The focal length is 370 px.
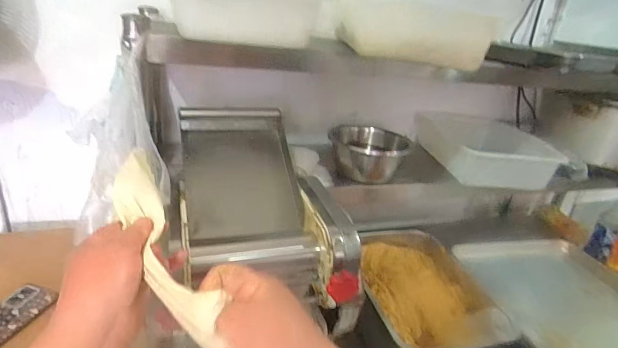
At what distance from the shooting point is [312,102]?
95.6cm

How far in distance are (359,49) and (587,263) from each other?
848mm

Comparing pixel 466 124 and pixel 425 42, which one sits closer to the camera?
pixel 425 42

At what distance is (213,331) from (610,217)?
1.223m

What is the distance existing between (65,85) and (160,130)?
20.7 cm

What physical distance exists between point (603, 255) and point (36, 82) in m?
1.549

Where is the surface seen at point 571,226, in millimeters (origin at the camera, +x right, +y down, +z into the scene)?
(880, 178, 1213)

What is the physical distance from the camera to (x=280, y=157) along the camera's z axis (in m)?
0.668

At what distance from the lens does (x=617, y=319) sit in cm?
87.5

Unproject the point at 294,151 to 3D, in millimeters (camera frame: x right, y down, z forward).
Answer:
(-32, -51, 822)

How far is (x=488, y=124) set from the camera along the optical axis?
1.179m

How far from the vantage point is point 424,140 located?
1.087 m

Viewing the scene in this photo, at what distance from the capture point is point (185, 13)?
52.1 cm

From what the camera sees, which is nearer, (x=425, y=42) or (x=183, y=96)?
(x=425, y=42)

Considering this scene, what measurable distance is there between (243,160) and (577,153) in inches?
38.48

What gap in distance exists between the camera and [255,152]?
2.203 feet

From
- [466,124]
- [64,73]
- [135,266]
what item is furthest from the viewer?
[466,124]

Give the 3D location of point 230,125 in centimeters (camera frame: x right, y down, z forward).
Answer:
(-14.8, -9.0, 68.7)

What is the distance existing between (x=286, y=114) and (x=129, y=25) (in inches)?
18.80

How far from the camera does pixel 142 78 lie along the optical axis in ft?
1.888

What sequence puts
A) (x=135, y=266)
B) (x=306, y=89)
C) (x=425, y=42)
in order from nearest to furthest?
1. (x=135, y=266)
2. (x=425, y=42)
3. (x=306, y=89)

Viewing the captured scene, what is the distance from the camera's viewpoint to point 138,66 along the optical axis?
1.832 feet

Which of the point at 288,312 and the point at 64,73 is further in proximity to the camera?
the point at 64,73
